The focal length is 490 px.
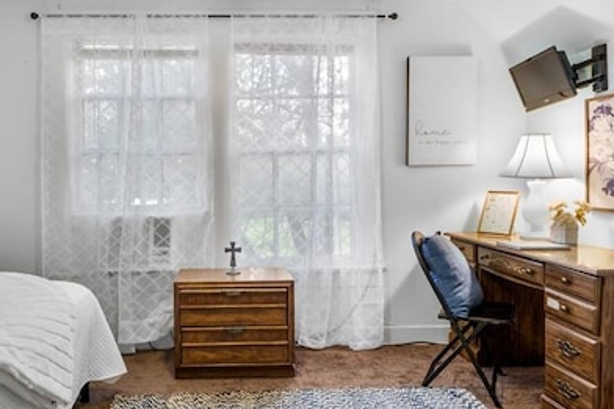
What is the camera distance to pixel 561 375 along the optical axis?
255 cm

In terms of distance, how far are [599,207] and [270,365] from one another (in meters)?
2.08

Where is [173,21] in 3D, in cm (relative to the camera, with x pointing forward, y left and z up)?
(317, 90, 123)

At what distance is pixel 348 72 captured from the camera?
3436 millimetres

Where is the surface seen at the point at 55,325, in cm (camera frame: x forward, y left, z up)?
(181, 99, -47)

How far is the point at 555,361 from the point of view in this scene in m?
2.59

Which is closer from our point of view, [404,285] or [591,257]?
[591,257]

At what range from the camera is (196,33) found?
321 centimetres

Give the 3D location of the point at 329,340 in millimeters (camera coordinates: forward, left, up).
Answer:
(3494, -139, -946)

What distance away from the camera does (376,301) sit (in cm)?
353

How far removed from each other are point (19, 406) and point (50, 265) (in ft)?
5.67

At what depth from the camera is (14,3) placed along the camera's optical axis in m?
3.06

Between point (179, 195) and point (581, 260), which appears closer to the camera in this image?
point (581, 260)

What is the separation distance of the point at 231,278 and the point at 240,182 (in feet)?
2.38

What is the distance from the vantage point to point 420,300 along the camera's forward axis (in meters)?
3.70

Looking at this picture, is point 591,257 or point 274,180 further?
point 274,180

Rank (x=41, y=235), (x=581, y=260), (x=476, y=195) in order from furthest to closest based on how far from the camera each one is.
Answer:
(x=476, y=195), (x=41, y=235), (x=581, y=260)

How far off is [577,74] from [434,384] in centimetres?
200

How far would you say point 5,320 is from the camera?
5.63 feet

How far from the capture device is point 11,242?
3123mm

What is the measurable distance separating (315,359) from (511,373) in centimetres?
118

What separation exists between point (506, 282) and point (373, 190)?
1010 mm

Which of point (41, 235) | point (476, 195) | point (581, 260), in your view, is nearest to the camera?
point (581, 260)
